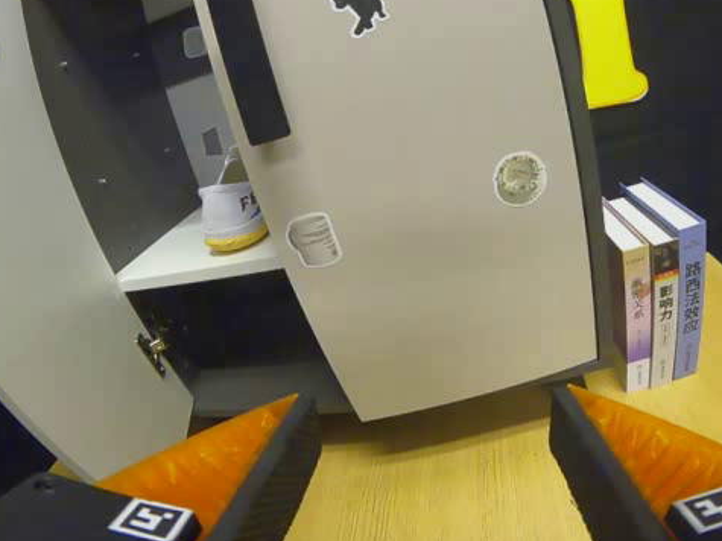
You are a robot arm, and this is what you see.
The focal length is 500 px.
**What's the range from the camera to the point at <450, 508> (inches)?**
around 18 inches

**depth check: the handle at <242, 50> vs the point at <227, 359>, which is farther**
the point at <227, 359>

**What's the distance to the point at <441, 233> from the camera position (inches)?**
around 15 inches

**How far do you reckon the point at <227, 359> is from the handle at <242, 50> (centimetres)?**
around 47 centimetres

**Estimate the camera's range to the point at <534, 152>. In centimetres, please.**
around 34 centimetres

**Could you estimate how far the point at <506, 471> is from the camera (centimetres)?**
around 49 centimetres

